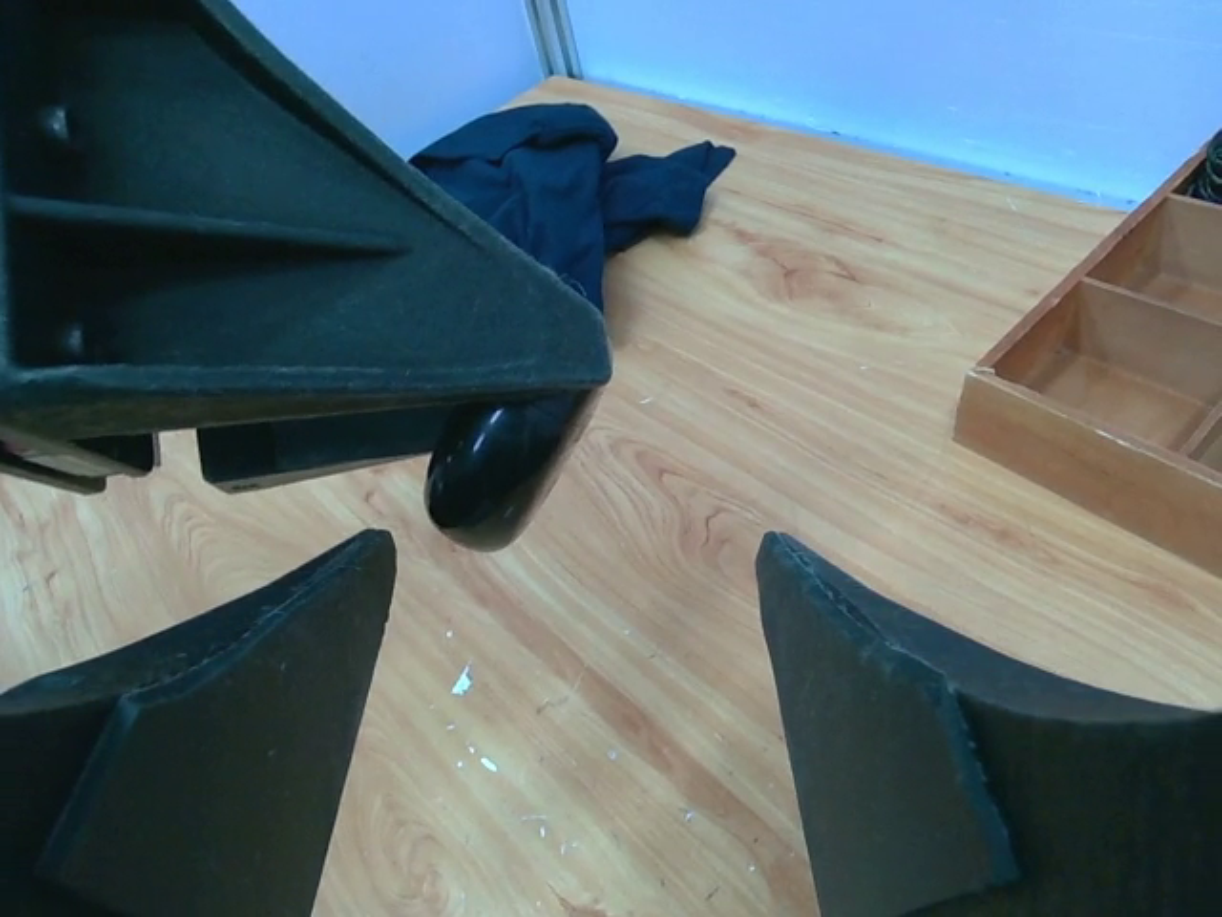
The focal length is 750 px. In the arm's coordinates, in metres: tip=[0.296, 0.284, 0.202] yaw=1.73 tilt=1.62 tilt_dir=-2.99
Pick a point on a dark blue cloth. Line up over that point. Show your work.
Dark blue cloth: at (554, 172)
Spot straight below the gripper: (573, 551)
Gap right in the picture ~ -0.051 m
Gap up in the picture ~ 0.400 m
Picture right, in the arm's axes = (cos(yaw), sin(yaw)) = (cos(1.73), sin(1.73)) = (-0.159, 0.987)
Picture up, in the arm's axes = (-sin(yaw), cos(yaw)) = (-0.987, -0.159)
Move = gap right * picture right + gap up * picture up = -0.051 * (-0.159, 0.987) + 0.400 * (-0.987, -0.159) = (-0.387, -0.114) m
Target = tip + move = (0.296, 0.284) + (-0.387, -0.114) = (-0.091, 0.170) m
Length of the move = sqrt((-0.387)**2 + (-0.114)**2) = 0.403 m
Lined up to begin with (within 0.02 m)? 0.403 >= 0.02, so no
